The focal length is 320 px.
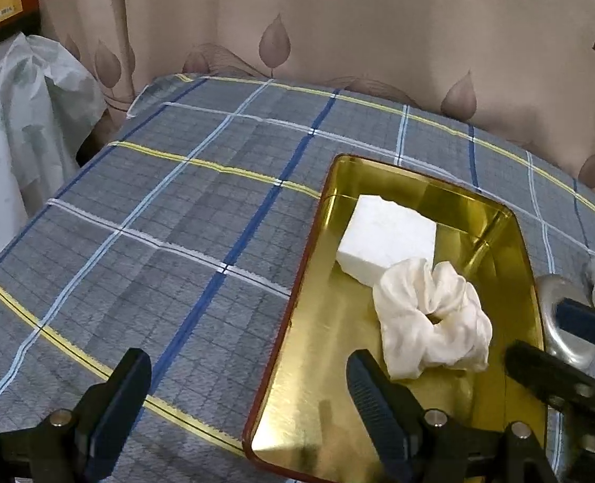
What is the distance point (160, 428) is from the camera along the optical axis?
150mm

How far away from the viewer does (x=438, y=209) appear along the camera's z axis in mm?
274

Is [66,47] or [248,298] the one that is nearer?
[248,298]

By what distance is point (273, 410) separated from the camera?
0.168 m

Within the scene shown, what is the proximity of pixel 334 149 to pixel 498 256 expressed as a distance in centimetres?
20.1

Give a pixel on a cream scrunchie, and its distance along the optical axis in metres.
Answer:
[432, 321], 0.190 metres

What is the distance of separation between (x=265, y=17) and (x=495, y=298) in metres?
0.464

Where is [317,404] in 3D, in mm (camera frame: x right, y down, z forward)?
(14, 95, 173)

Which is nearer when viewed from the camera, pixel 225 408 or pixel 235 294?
pixel 225 408

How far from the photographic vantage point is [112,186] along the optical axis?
0.917 feet

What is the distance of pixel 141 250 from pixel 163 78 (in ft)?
1.204

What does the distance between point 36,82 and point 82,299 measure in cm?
60.8

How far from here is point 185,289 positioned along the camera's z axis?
0.215 meters

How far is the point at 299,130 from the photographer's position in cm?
36.2

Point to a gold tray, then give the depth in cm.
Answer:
(295, 374), 18.4 cm

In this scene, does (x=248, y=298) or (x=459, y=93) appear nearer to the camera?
(x=248, y=298)

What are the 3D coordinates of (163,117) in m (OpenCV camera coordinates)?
(-0.168, -0.165, 0.370)

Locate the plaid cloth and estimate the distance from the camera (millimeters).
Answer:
[148,243], 238 millimeters

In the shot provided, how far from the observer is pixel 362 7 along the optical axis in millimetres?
342

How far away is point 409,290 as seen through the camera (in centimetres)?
19.3

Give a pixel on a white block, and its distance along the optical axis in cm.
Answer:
(385, 237), 23.0 cm
